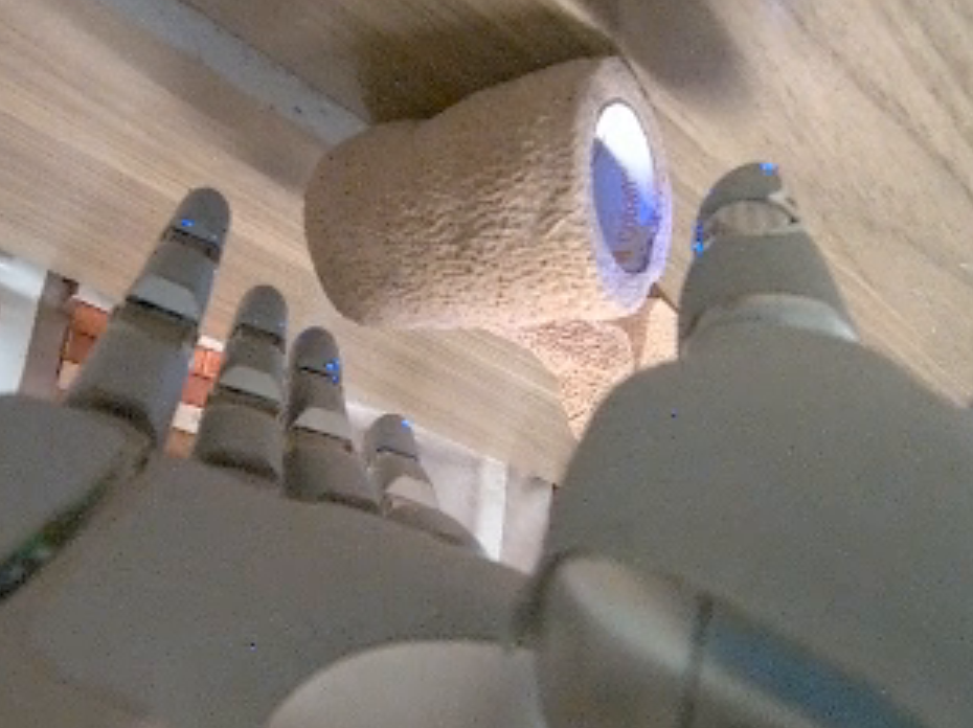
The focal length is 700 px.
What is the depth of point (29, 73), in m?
0.212
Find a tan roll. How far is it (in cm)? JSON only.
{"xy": [472, 221], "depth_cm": 14.3}
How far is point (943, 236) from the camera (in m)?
0.176
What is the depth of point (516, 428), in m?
0.463
